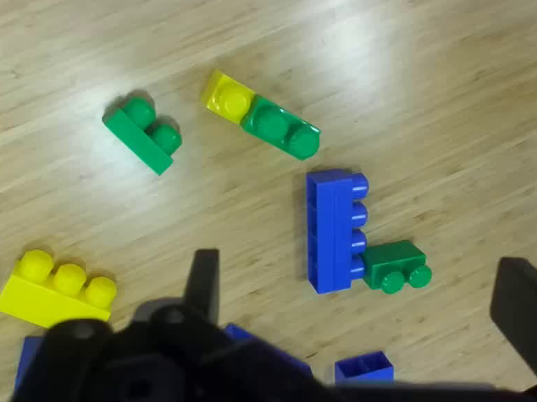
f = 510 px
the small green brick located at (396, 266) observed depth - 0.542 metres
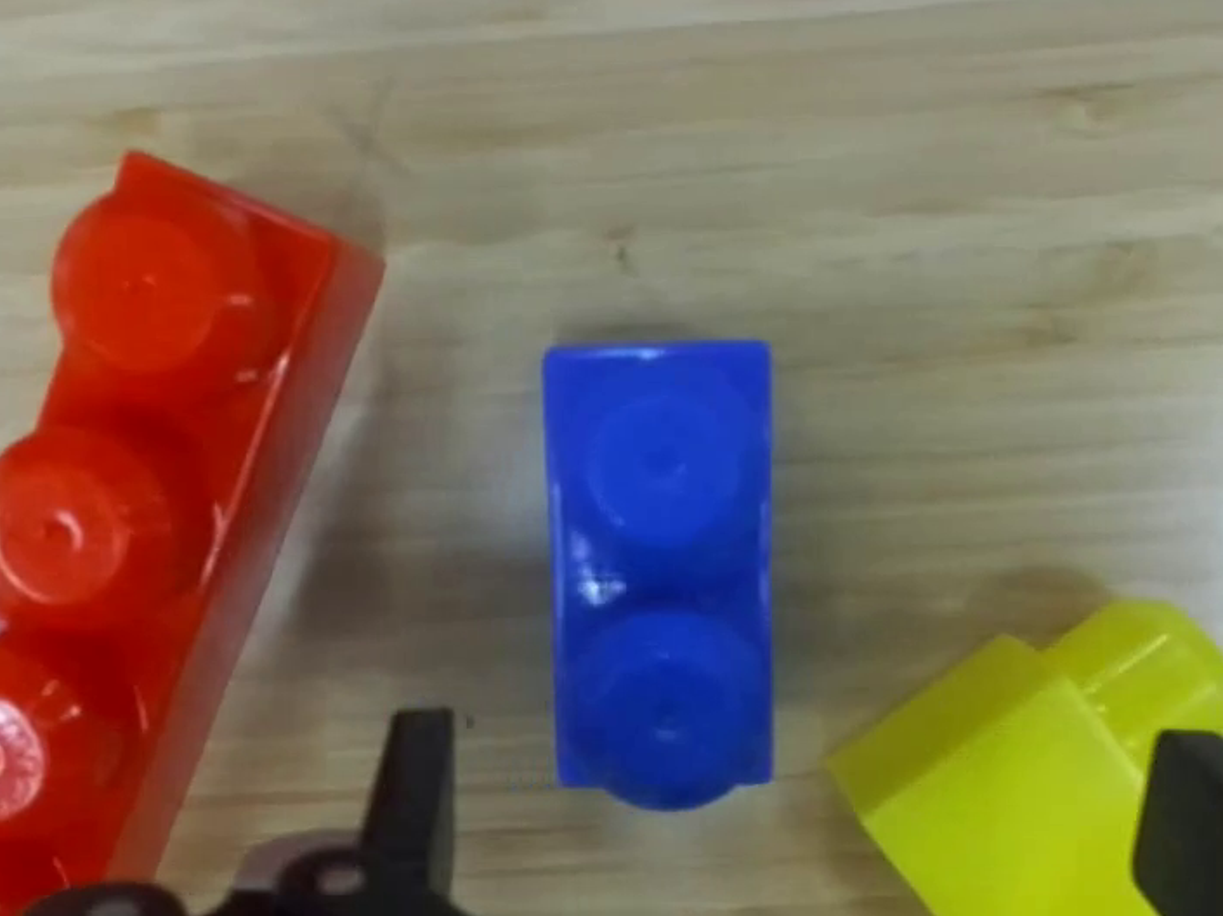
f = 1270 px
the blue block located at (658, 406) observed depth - 0.154 metres
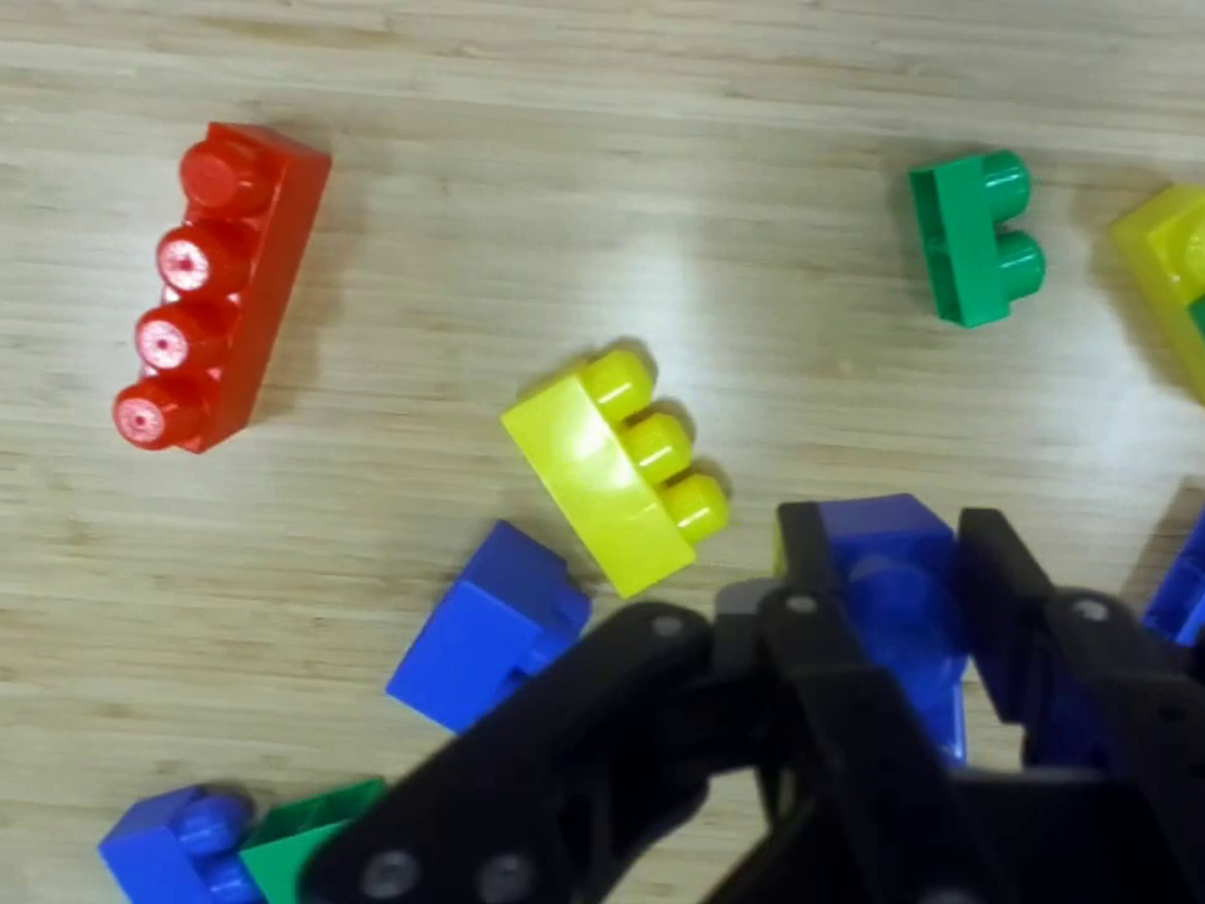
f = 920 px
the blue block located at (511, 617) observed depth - 0.379 metres
